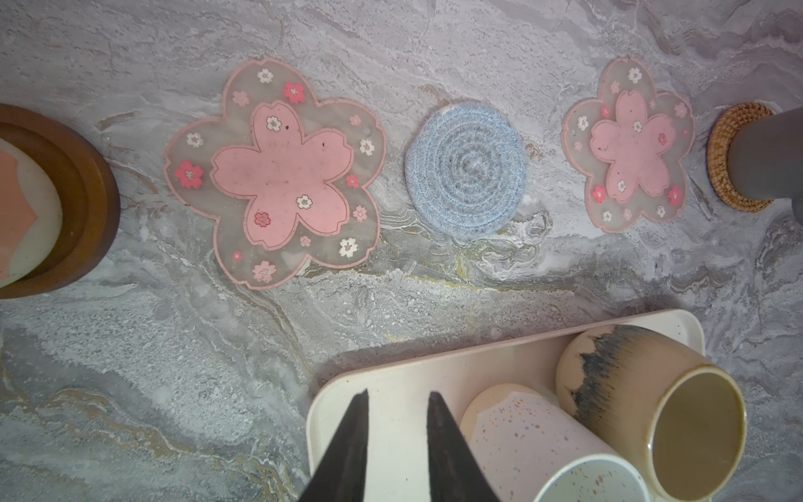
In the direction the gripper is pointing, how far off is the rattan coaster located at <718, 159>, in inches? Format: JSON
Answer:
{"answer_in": 9.1}
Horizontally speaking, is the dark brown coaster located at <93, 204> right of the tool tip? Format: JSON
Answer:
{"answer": false}
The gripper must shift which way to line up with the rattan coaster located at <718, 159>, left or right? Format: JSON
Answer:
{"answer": "right"}
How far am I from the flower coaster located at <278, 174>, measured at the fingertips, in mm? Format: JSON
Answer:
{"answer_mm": 176}
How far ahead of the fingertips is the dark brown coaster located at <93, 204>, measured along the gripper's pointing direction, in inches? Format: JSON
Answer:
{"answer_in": 4.4}
